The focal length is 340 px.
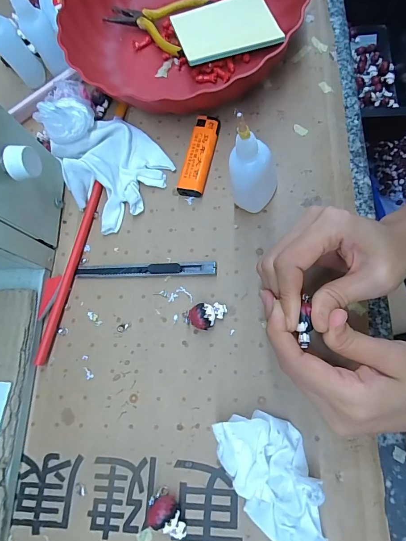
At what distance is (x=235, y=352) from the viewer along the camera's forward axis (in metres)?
0.268

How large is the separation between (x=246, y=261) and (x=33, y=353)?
187 mm

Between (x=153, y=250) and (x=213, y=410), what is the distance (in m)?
0.141

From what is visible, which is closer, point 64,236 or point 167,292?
point 167,292

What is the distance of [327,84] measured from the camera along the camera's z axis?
1.033 feet

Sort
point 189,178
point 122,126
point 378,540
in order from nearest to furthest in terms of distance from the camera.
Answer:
point 378,540, point 189,178, point 122,126

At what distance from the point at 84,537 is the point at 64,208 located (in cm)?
26.4

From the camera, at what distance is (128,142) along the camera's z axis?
0.332m

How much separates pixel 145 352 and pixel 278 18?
0.365 metres

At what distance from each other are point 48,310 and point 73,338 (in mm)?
33

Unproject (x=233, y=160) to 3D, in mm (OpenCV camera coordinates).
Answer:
(23, -83, 247)

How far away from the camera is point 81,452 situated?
274 mm

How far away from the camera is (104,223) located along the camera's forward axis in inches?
12.45

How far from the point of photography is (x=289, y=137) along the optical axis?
1.008 ft

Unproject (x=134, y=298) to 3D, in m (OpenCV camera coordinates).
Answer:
(-0.057, 0.023, 0.298)

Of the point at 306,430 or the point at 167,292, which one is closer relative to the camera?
the point at 306,430

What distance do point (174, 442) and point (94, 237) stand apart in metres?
0.187

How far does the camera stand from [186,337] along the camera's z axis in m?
0.280

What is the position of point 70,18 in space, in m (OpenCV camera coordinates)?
(-0.136, -0.264, 0.357)

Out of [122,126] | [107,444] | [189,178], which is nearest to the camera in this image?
[107,444]

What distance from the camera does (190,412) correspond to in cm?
26.4

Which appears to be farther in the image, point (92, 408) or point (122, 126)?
point (122, 126)

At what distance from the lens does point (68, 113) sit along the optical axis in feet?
1.018
